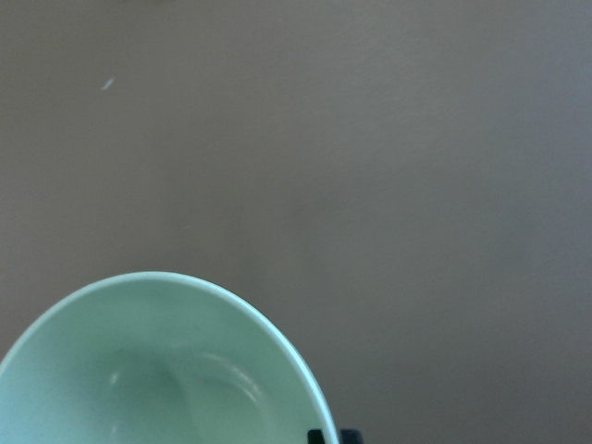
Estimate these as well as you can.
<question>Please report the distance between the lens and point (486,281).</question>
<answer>20.1 centimetres from the camera.</answer>
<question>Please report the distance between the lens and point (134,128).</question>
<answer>27.4 centimetres from the camera.</answer>
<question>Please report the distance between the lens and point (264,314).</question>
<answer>22.1 centimetres from the camera.</answer>
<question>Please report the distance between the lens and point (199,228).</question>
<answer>24.3 centimetres from the camera.</answer>
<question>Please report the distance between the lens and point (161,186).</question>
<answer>25.7 centimetres from the camera.</answer>
